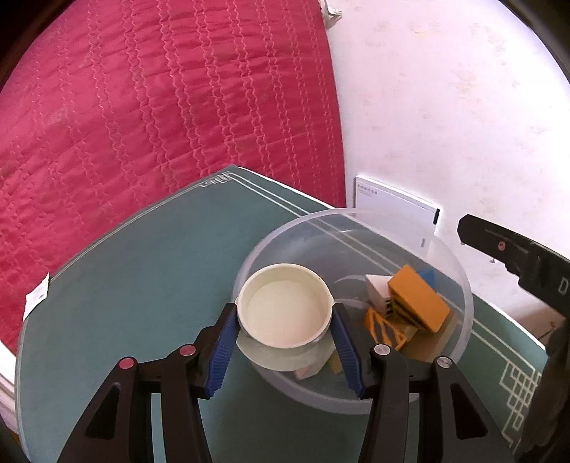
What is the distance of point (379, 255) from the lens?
0.247 meters

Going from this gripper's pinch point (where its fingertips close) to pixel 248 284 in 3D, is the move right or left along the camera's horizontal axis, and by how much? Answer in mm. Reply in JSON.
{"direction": "left", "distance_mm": 21}

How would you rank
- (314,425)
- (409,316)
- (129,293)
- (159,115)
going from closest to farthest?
(314,425)
(409,316)
(129,293)
(159,115)

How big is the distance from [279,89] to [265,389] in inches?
29.65

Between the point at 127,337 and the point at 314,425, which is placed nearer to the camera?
the point at 314,425

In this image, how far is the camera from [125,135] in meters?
0.385

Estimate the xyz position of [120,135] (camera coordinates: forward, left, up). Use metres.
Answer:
(0.375, 0.414, 0.292)

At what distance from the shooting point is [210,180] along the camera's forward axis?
1.698 ft

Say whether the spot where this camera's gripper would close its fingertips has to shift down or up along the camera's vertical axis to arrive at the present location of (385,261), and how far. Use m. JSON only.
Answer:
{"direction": "up", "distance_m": 0.023}

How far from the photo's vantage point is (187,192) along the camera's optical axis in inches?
19.14

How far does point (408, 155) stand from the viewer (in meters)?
0.643

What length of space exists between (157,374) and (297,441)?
0.123m

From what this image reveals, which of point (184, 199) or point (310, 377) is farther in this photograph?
point (184, 199)

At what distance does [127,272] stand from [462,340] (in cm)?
44.1

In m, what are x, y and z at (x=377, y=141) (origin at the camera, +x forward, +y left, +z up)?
(0.715, -0.346, 0.422)

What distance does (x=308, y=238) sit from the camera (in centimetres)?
26.9

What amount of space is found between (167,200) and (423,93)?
80.9 centimetres

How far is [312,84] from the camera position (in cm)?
61.6

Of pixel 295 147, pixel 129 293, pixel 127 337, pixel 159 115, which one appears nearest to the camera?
pixel 127 337

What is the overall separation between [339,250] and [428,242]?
109 mm

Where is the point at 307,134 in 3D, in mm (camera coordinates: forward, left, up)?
(708, -73, 422)

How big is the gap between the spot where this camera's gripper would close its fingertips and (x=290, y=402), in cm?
8.6

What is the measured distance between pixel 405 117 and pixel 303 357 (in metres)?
0.787

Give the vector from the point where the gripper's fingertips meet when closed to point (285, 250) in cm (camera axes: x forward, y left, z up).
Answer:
(12.2, 0.1, 3.6)

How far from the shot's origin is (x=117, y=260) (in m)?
0.328

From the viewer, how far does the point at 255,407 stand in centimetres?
14.4

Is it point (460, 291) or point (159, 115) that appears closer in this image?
point (460, 291)
